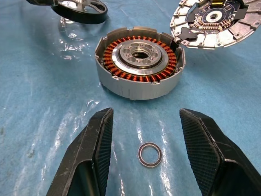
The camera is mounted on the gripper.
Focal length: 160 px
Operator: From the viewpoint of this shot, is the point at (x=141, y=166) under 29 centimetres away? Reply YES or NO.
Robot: YES
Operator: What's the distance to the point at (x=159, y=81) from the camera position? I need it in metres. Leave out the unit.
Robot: 0.150
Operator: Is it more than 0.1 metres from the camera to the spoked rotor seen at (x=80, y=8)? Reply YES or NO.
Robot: YES
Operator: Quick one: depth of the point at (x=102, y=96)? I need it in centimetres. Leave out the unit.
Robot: 17.2
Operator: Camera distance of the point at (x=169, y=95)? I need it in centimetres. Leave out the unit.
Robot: 17.6
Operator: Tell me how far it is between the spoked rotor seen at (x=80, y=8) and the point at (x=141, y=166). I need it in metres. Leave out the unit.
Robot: 0.219
